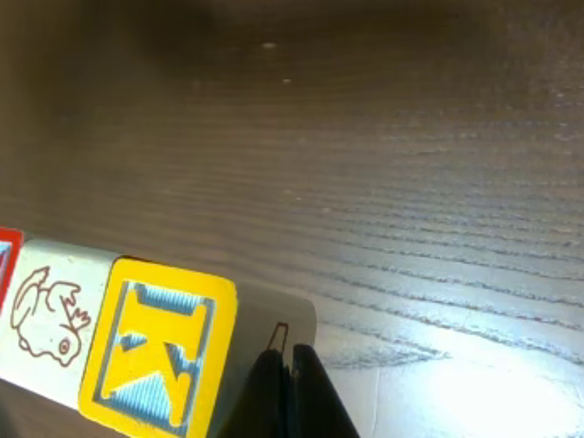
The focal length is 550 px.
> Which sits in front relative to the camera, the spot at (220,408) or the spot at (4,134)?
The spot at (220,408)
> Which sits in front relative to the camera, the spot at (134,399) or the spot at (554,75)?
The spot at (134,399)
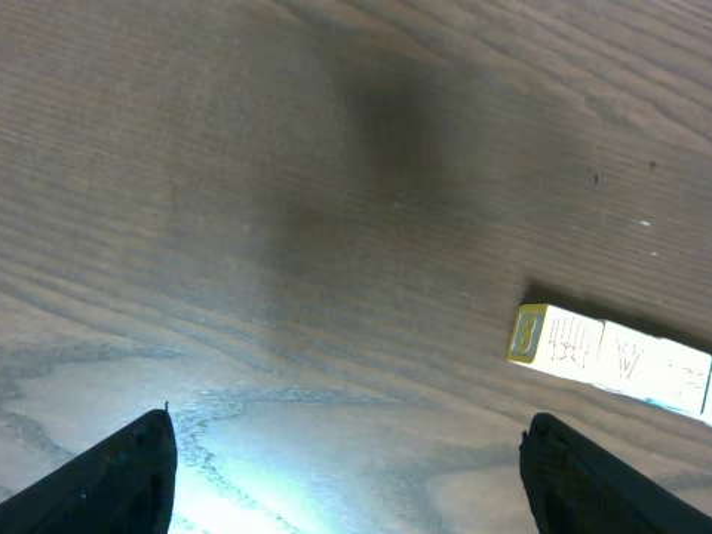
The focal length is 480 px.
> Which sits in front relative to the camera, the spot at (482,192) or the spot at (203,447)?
The spot at (203,447)
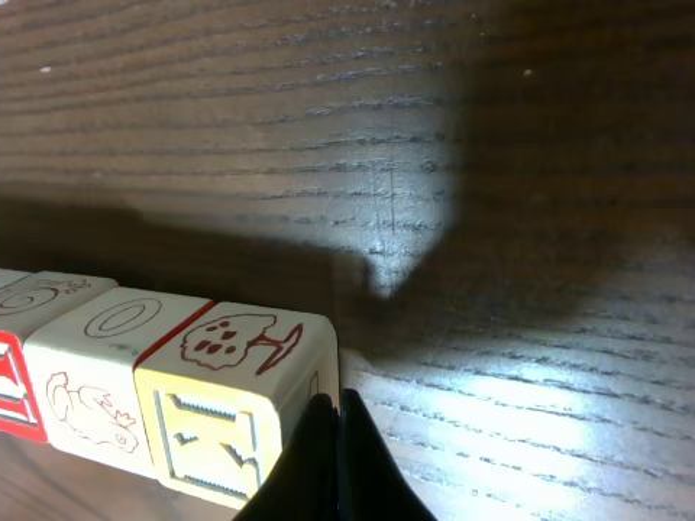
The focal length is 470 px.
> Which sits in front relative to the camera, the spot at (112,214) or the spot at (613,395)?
The spot at (613,395)
